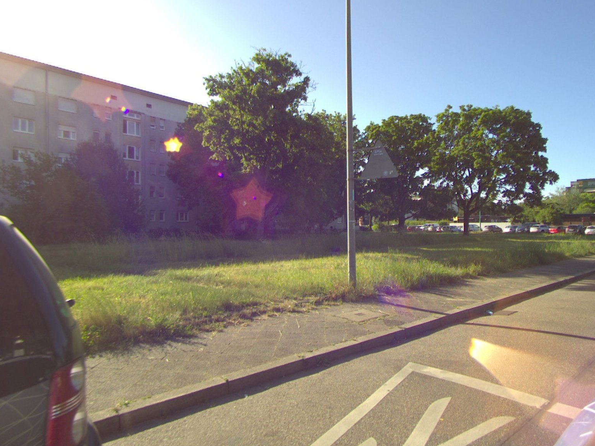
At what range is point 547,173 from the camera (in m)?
37.3

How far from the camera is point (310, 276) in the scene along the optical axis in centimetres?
825

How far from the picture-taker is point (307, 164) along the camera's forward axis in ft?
86.5

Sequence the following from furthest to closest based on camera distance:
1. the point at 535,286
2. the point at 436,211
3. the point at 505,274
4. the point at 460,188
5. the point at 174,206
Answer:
the point at 436,211 > the point at 174,206 > the point at 460,188 > the point at 505,274 > the point at 535,286

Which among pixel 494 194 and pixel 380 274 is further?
pixel 494 194

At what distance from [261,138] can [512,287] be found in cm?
1639

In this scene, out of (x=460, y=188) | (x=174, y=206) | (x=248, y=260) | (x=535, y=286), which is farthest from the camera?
(x=174, y=206)

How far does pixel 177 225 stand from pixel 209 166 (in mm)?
9337

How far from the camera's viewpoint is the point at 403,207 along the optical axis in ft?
176

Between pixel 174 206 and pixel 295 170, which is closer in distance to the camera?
pixel 295 170

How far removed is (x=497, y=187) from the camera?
122ft

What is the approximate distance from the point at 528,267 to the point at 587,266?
2.38 meters

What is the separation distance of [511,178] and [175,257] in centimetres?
3696

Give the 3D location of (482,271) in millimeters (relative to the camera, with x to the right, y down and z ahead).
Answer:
(5443, 1371, 11412)

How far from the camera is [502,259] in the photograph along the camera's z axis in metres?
12.8

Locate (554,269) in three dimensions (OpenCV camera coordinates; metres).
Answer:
(8.18, 1.43, 12.40)

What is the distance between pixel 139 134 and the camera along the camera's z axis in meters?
43.3

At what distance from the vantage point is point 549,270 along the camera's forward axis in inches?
480

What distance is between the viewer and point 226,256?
14346 millimetres

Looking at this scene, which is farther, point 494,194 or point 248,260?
point 494,194

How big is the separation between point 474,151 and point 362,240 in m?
21.9

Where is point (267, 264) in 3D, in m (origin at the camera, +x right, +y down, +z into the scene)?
(-0.91, 1.18, 11.38)

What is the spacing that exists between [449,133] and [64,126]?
41896 millimetres
